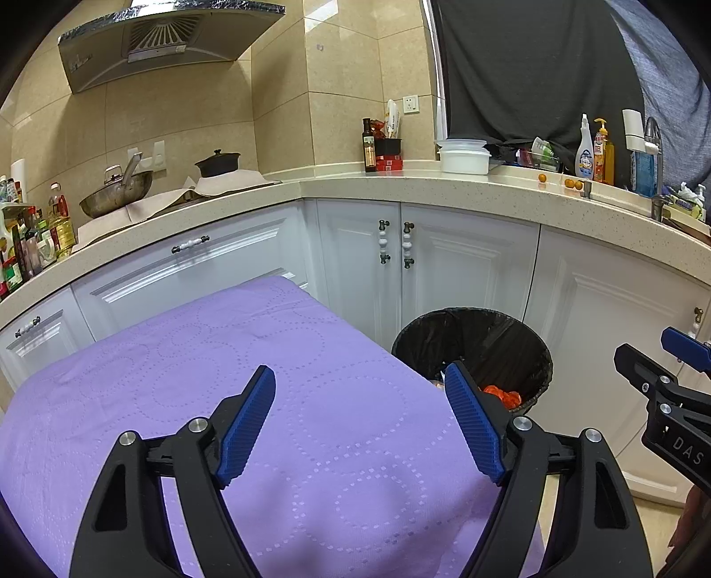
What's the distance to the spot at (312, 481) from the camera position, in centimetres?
18.0 cm
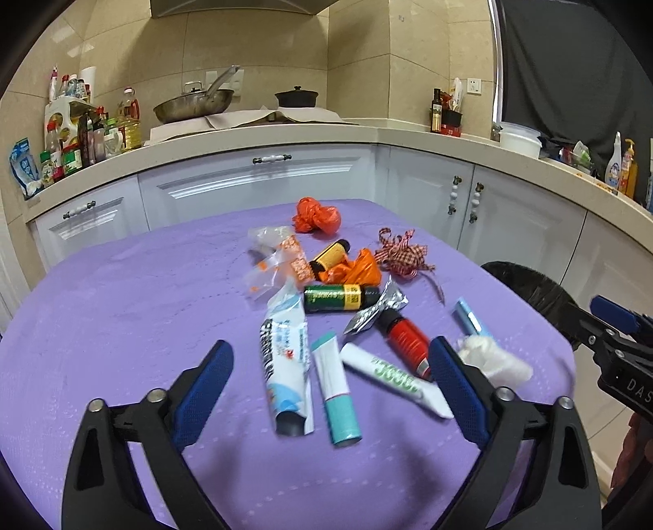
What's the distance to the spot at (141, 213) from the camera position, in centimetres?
52.9 cm
